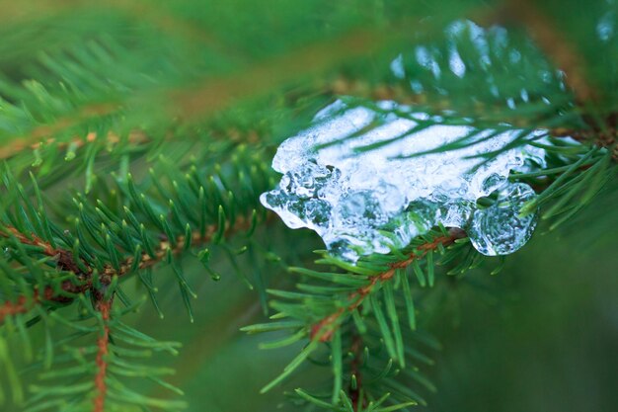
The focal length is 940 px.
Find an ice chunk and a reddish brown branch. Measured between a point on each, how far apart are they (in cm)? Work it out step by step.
Ice chunk: at (399, 181), depth ≈ 29.0 cm
Reddish brown branch: at (367, 288), depth ≈ 26.1 cm
Difference in the image plane ≈ 3.3 cm
Depth difference = 29.0 − 26.1 = 2.9 cm
Distance = √(difference in the image plane² + depth difference²) = √(3.3² + 2.9²) = 4.4 cm
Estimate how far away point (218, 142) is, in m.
0.317
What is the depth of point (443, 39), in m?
0.262
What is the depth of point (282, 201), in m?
0.303
